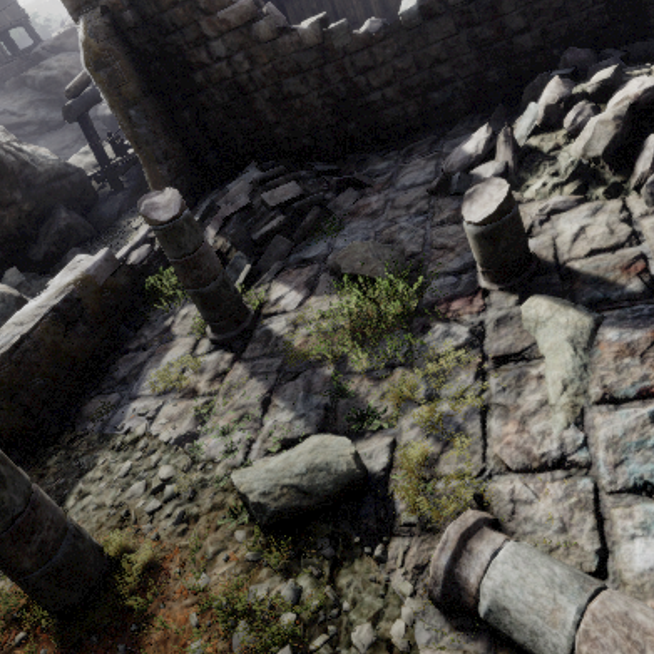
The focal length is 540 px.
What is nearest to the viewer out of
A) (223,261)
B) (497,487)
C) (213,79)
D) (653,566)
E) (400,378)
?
(653,566)

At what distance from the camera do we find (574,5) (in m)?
8.42

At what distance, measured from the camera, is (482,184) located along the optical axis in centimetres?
579

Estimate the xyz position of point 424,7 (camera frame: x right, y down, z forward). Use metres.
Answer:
(1.71, -5.63, 8.77)

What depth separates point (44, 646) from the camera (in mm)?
5010

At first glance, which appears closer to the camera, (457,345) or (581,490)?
(581,490)

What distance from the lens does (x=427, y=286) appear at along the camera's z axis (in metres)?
6.72

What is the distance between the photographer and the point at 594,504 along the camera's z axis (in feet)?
13.8

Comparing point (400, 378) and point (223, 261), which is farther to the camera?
point (223, 261)

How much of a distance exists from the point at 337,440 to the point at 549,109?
5.69 meters

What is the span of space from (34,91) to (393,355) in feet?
105

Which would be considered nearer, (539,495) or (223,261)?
(539,495)

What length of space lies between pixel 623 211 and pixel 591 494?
3.59 meters

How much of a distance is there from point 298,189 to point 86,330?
4.31 metres

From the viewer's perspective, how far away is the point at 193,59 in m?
10.1

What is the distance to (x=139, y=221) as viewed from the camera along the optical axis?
51.4 ft

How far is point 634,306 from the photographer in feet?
17.3

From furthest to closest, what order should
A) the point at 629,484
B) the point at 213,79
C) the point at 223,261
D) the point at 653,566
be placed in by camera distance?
the point at 213,79 → the point at 223,261 → the point at 629,484 → the point at 653,566

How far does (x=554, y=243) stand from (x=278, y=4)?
1237 cm

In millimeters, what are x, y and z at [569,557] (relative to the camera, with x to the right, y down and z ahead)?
(1641, 1527, 4016)

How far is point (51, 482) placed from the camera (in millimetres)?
6782

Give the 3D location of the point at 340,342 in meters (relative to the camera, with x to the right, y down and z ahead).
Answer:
(0.14, 0.13, 6.37)

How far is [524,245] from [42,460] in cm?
661
